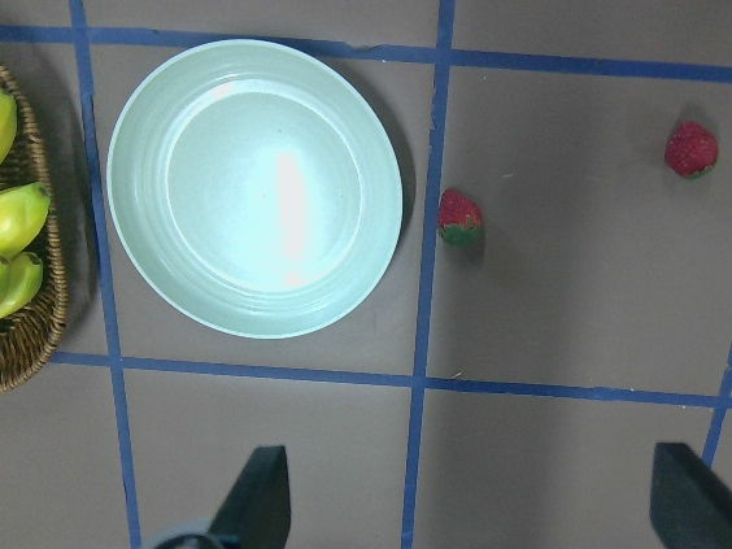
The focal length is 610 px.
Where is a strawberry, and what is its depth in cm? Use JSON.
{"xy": [691, 156], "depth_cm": 38.2}
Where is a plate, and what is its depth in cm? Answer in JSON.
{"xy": [255, 178], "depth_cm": 41.7}
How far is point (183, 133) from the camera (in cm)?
40.6
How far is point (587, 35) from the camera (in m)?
0.387
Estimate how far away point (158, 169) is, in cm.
41.1
